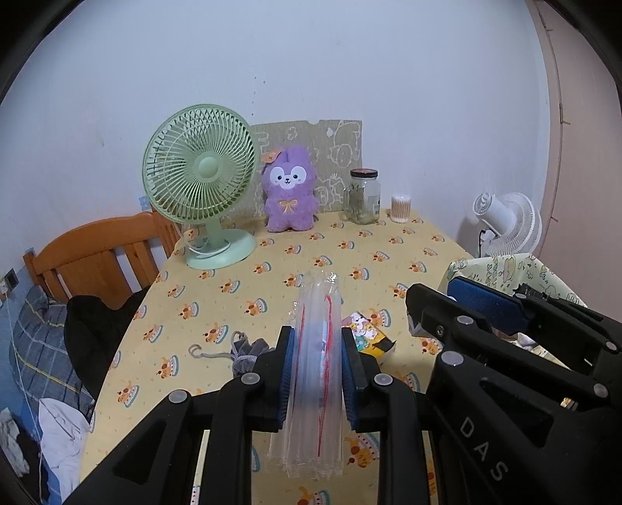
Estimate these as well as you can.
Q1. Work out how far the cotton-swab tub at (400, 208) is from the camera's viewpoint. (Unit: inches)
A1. approx. 23.9 in

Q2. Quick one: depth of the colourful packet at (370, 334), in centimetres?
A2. approx. 27.8 cm

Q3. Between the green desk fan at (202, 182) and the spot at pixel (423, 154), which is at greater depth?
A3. the spot at pixel (423, 154)

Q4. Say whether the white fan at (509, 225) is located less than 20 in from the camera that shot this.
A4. no

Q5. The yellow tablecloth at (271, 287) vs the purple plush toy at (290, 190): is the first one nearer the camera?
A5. yes

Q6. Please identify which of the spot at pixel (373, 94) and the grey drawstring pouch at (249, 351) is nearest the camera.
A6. the grey drawstring pouch at (249, 351)

